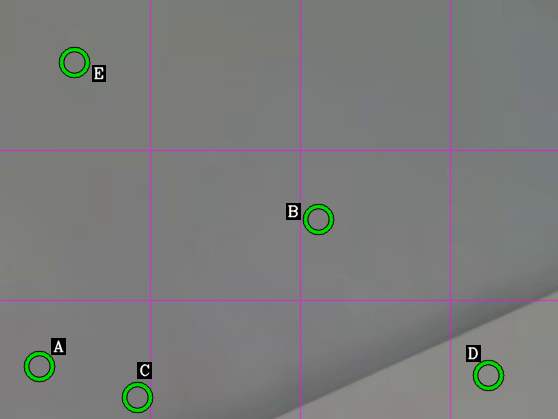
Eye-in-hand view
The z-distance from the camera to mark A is 0.33 metres.
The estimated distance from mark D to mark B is 0.15 metres.
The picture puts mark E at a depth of 0.29 metres.
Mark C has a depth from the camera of 0.36 metres.
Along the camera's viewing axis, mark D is 0.34 metres out.
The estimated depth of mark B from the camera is 0.35 metres.
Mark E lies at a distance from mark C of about 0.22 metres.
